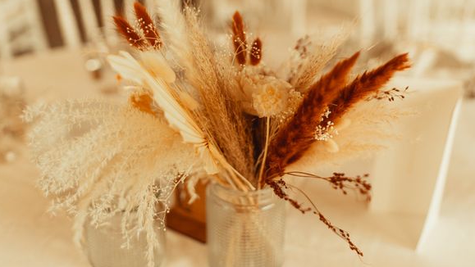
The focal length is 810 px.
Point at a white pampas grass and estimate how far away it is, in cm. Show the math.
Position in the image: (106, 160)
Endpoints: (30, 131), (171, 185)
Size in pixels = sqrt((171 - 30)^2 + (185 - 131)^2) = 151 px
Physical size ≈ 15.4 cm
Distance = focal length * physical size / size in pixels = 810 * 15.4 / 151 = 82.6 cm
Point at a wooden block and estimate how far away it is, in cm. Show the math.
Position in the image: (189, 214)
Endpoints: (183, 183), (190, 237)
Size in pixels = sqrt((190 - 183)^2 + (237 - 183)^2) = 54 px
Physical size ≈ 6.9 cm
Distance = focal length * physical size / size in pixels = 810 * 6.9 / 54 = 103.5 cm
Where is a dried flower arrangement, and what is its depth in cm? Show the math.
Position in the image: (209, 120)
Endpoints: (32, 143), (393, 94)
Size in pixels = sqrt((393 - 32)^2 + (143 - 94)^2) = 364 px
Physical size ≈ 37.1 cm
Distance = focal length * physical size / size in pixels = 810 * 37.1 / 364 = 82.6 cm
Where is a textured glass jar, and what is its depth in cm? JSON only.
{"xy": [244, 233], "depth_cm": 89.0}
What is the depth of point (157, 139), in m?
0.816
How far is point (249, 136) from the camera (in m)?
0.857
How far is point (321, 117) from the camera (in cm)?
79.0
